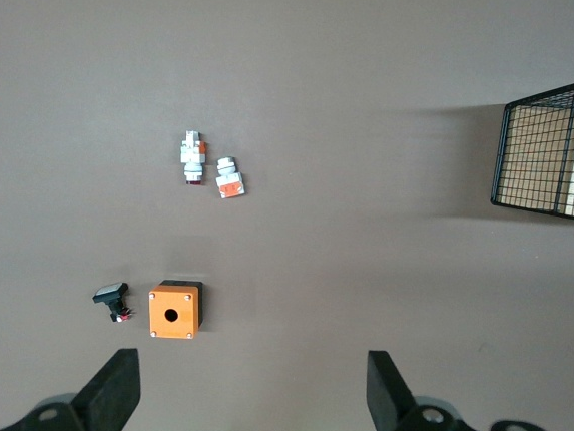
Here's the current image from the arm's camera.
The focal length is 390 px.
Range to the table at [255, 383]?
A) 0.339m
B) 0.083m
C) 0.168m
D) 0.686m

D

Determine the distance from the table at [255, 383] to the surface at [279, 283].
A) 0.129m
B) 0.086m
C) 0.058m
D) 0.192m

D

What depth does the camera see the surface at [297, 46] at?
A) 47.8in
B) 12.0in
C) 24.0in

C

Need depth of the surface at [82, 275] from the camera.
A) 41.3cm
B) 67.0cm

B

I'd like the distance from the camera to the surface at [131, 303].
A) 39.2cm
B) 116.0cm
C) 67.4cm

C

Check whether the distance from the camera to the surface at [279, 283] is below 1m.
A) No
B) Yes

B

